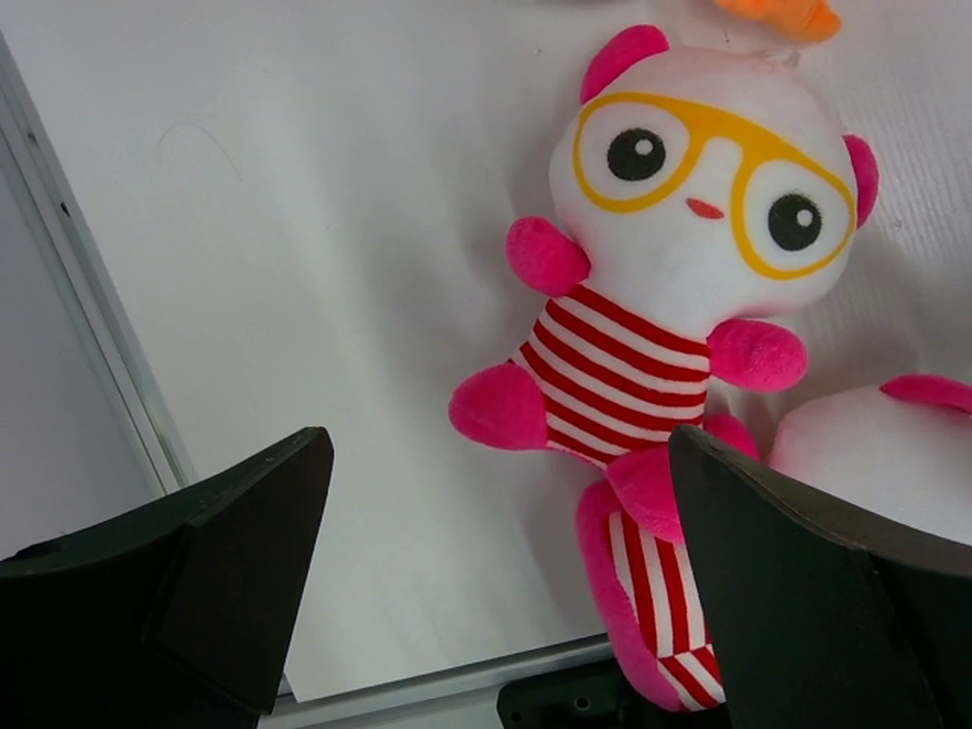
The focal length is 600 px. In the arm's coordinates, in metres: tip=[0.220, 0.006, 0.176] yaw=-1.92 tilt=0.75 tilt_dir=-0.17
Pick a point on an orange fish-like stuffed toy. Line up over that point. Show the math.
Orange fish-like stuffed toy: at (825, 26)
Going straight down, the gripper lands at: (539, 376)
Error right in the picture ≈ 0.117 m
Error up in the picture ≈ 0.147 m
Picture right, in the arm's axes = (cos(yaw), sin(yaw)) = (cos(-1.92), sin(-1.92)) = (-0.342, -0.940)
Picture up, in the arm's axes = (-sin(yaw), cos(yaw)) = (0.940, -0.342)
Move = error right * picture right + error up * picture up = 0.117 * (-0.342, -0.940) + 0.147 * (0.940, -0.342) = (0.098, -0.160) m
Target = tip + move = (0.220, 0.006) + (0.098, -0.160) = (0.318, -0.154) m
Distance to move = sqrt(0.098^2 + (-0.160)^2) = 0.188 m
Lined up already (within 0.02 m)? 0.188 >= 0.02, so no
